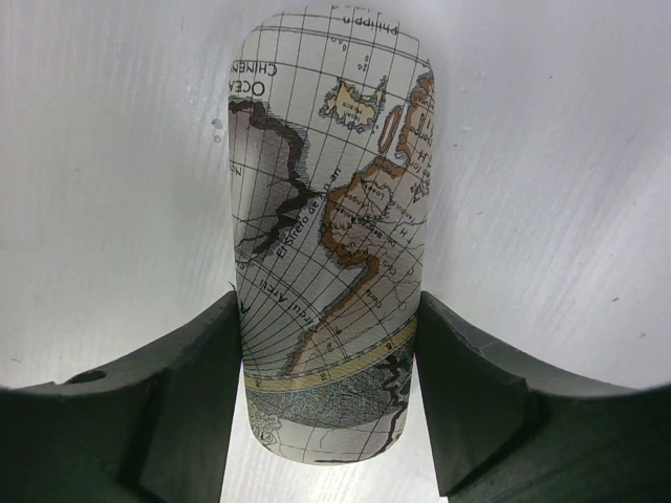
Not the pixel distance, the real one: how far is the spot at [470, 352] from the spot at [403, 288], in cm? 4.1
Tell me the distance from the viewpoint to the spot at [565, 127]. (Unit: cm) 13.9
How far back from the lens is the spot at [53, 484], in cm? 5.1
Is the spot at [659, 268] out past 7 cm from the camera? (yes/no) Yes.
